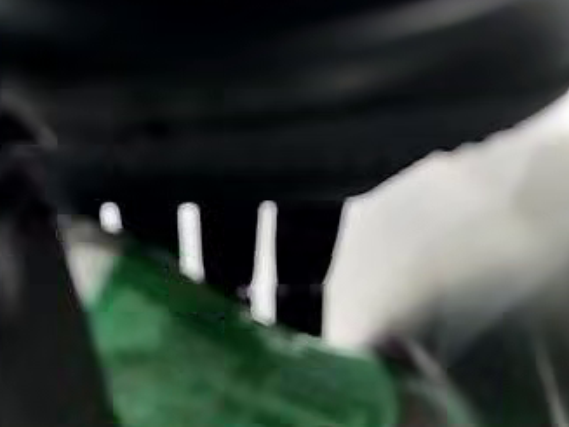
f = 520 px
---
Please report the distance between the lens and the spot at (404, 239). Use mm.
~153 mm
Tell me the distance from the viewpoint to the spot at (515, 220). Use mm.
~106 mm
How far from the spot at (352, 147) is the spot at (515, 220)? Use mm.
~55 mm
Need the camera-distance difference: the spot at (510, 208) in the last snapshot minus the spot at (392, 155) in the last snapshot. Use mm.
~46 mm
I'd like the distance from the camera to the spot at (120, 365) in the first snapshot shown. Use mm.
~94 mm
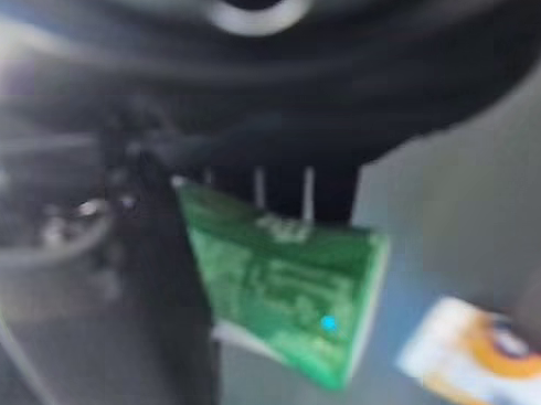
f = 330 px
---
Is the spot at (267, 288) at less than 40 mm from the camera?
no
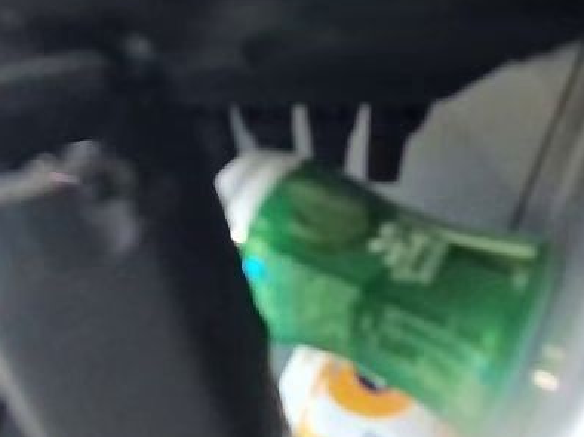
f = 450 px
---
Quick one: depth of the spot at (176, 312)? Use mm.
~71 mm
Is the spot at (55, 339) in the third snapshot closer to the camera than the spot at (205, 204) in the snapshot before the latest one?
yes
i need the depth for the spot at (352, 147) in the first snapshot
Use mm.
~64 mm
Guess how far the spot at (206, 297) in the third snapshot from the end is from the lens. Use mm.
~110 mm
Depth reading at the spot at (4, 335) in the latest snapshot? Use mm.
~68 mm
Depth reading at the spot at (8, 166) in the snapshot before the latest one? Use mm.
~56 mm
